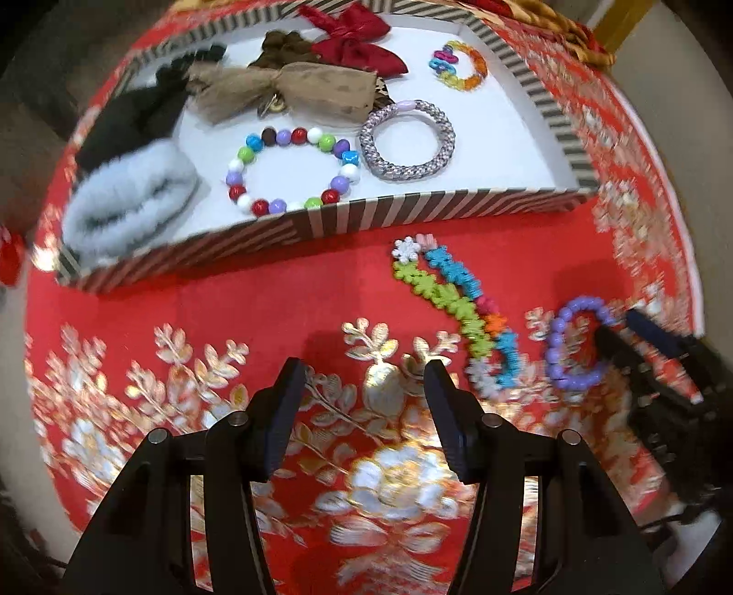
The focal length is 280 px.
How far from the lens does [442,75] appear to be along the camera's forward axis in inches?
6.24

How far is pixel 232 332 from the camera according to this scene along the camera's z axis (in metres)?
0.126

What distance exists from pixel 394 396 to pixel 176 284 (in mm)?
126

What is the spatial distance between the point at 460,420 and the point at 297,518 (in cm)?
10.7

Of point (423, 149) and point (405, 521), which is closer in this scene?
point (405, 521)

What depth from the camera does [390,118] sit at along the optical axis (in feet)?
0.492

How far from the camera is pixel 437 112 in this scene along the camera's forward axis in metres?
0.140

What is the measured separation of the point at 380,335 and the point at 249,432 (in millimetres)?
76

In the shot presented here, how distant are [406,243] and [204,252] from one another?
0.307ft

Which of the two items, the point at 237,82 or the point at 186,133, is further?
the point at 186,133

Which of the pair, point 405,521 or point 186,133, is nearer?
point 405,521

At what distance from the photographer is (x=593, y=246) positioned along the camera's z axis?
156 millimetres

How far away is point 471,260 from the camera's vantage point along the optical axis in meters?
0.142

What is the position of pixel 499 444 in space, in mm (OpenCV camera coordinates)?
(38, 41, 65)

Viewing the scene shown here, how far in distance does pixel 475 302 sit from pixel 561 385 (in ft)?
0.264

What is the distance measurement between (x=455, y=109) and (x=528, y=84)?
7.4cm

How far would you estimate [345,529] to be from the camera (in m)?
0.114

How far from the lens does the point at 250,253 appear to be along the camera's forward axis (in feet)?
0.434

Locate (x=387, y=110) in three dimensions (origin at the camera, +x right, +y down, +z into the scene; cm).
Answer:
(1.5, -11.1, 13.9)

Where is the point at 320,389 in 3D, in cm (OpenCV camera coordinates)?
(-1.9, 4.2, 12.6)

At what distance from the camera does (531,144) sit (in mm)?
160
